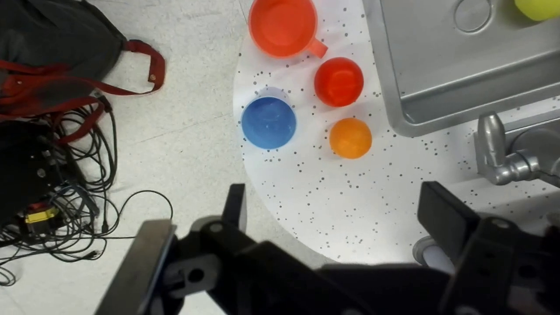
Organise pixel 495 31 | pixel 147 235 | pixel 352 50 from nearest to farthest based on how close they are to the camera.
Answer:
1. pixel 147 235
2. pixel 352 50
3. pixel 495 31

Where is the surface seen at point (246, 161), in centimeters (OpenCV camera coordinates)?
(-3.6, 0.4, 35.9)

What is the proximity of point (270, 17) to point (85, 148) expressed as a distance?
2.868 ft

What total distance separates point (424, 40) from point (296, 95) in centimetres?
16.3

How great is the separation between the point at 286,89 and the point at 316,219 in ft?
0.52

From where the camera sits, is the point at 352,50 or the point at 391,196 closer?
the point at 352,50

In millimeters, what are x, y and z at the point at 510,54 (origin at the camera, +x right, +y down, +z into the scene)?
(259, -116, 360)

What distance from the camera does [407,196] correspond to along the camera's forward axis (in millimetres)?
367

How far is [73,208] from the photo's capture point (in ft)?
3.38

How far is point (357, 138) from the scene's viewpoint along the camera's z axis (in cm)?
31.1

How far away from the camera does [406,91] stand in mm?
378

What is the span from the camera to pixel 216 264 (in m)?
0.10

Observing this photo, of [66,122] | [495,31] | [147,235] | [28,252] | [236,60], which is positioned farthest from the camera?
[28,252]

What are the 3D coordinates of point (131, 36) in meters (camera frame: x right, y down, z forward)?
(-0.383, -0.315, 0.833)

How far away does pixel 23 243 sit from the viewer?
1.06m

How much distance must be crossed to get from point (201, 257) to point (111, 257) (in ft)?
3.94

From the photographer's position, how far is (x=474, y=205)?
367 mm

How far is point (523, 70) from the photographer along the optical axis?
0.35 m

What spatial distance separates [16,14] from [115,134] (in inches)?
16.32

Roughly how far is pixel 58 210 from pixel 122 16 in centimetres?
64.5

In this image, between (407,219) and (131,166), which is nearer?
(407,219)

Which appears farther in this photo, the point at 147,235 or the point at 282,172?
the point at 282,172

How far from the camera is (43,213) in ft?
3.26
